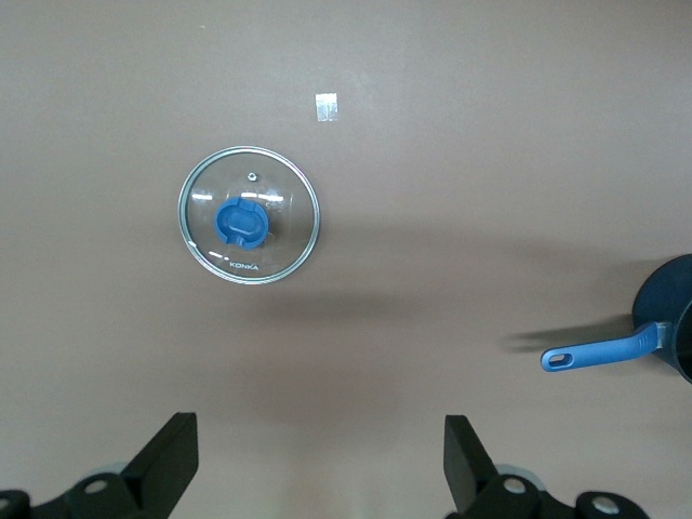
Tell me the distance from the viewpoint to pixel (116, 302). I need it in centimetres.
Around 54.5 centimetres
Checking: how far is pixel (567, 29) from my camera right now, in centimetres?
Around 48.5 centimetres
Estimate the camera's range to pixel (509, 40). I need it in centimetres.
Around 48.6 centimetres
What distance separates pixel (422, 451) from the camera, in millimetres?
Around 625 millimetres
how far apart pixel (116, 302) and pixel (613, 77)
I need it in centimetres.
Around 68.4 centimetres
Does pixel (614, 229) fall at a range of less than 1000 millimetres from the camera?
Yes
